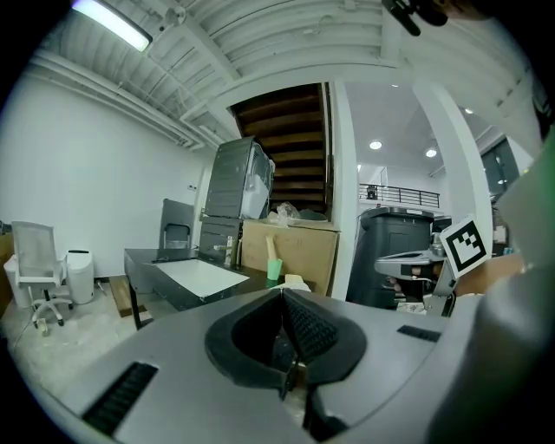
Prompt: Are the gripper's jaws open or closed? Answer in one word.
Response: Closed

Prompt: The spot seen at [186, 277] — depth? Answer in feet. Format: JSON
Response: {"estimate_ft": 1.5}

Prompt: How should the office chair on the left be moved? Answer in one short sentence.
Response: Hold it by the backrest and roll it slowly on its wheels.

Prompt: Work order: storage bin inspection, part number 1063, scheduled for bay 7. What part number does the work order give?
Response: Part number 1063

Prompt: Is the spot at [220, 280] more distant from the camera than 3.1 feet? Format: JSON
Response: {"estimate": false}

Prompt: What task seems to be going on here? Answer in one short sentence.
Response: No clear task is visible, but a gripper is being held or moved around in a workshop-like room.

